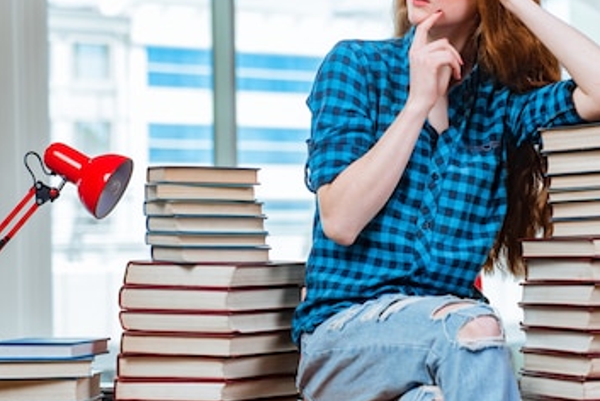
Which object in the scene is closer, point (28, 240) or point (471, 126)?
point (471, 126)

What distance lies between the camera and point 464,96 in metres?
2.35

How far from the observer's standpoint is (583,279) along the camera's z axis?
2.15 meters

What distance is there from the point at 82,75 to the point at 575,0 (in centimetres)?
260

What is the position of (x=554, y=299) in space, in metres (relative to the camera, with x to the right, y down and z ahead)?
(0.40, 0.15, 2.19)

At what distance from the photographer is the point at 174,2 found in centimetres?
520

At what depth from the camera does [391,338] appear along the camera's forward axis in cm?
208

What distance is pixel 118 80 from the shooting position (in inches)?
198

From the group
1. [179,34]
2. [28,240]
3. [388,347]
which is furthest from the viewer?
[179,34]

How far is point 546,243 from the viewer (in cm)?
220

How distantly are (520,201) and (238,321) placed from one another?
1.76 feet

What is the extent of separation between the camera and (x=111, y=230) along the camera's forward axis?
496 centimetres

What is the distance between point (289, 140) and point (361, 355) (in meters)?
3.46

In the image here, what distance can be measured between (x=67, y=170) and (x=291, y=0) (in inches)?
123

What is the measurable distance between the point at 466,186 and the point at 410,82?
194 mm

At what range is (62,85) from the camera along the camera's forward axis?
488 cm

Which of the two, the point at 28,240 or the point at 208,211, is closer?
the point at 208,211

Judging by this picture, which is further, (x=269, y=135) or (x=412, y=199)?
(x=269, y=135)

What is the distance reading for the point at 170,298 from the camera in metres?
2.28

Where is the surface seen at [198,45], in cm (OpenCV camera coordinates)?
(-38, -58, 528)

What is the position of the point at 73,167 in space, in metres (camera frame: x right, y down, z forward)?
(-0.40, -0.06, 2.51)

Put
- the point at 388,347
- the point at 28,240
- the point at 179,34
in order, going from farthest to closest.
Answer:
the point at 179,34
the point at 28,240
the point at 388,347

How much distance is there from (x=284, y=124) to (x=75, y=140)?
962mm
